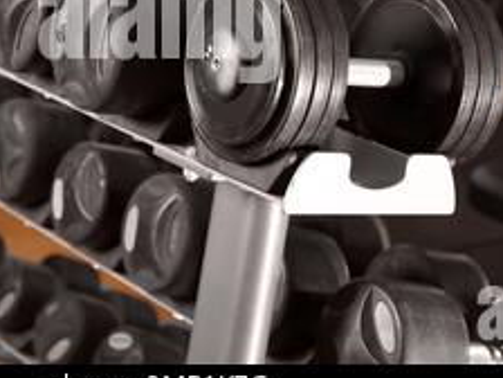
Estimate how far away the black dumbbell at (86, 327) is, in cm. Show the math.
Edges: (33, 325), (128, 325)
Physical span ≈ 13.1 cm
Span in the image = 128 - 33 = 95 px
Focal length ≈ 1540 px
Distance = focal length × physical span / span in the image = 1540 × 13.1 / 95 = 212.4 cm
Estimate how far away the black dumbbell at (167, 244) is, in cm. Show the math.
Edges: (169, 172), (169, 298)
Physical span ≈ 13.5 cm
Span in the image = 298 - 172 = 126 px
Distance = focal length × physical span / span in the image = 1540 × 13.5 / 126 = 165.0 cm
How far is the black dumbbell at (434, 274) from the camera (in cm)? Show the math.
Edges: (377, 253), (482, 289)
Physical span ≈ 12.6 cm
Span in the image = √((482 - 377)² + (289 - 253)²) = 111 px
Distance = focal length × physical span / span in the image = 1540 × 12.6 / 111 = 174.8 cm
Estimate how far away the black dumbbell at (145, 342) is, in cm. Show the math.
Edges: (99, 345), (187, 345)
Physical span ≈ 11.7 cm
Span in the image = 187 - 99 = 88 px
Distance = focal length × physical span / span in the image = 1540 × 11.7 / 88 = 204.8 cm
